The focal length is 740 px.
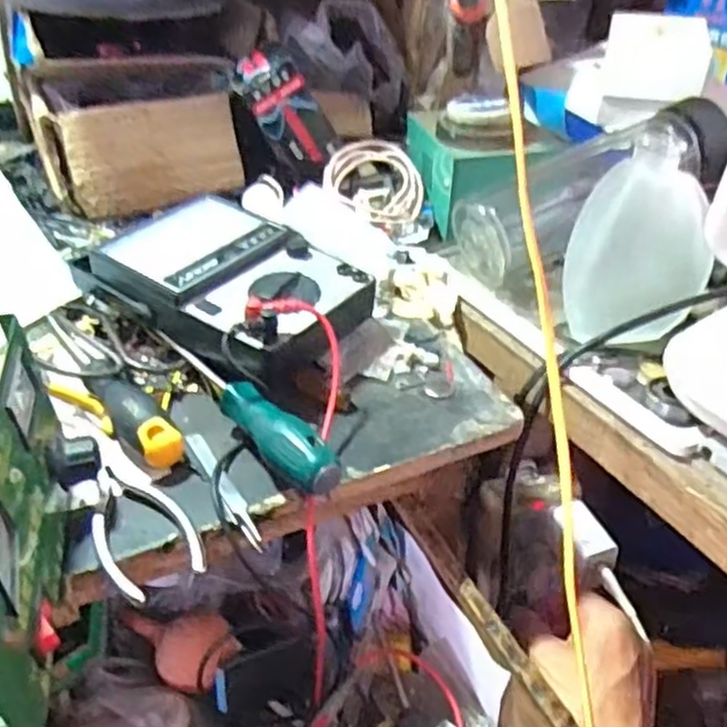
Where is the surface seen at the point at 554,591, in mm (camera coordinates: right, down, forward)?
(135, 160, 524)

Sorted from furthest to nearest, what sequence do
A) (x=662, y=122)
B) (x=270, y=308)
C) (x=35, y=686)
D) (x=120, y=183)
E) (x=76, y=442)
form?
(x=120, y=183), (x=662, y=122), (x=270, y=308), (x=76, y=442), (x=35, y=686)

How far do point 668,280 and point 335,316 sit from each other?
0.697ft

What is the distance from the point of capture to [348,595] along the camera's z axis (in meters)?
0.536

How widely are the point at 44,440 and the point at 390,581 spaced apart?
0.252 meters

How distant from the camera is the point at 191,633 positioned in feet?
1.557

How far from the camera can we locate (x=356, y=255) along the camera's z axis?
58.3 centimetres

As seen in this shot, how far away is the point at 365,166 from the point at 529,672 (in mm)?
442

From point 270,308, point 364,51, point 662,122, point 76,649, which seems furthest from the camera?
point 364,51

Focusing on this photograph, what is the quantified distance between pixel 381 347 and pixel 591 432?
0.476 feet

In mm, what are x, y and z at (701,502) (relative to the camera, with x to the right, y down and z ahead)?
(179, 73, 394)

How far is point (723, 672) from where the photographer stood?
2.170 ft

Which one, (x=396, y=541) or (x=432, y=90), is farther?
(x=432, y=90)

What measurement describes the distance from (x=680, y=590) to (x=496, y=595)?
0.928 feet

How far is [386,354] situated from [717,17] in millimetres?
623

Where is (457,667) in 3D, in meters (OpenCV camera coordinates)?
(0.060, 0.194, 0.476)

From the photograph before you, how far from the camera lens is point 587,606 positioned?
47.8 centimetres

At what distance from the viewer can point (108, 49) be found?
2.230 feet

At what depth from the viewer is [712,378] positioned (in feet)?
1.350

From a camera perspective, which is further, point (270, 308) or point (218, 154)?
point (218, 154)

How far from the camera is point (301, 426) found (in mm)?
402

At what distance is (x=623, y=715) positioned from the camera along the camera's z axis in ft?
1.399
